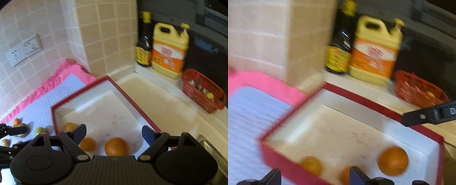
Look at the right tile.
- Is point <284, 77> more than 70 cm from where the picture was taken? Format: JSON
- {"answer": false}
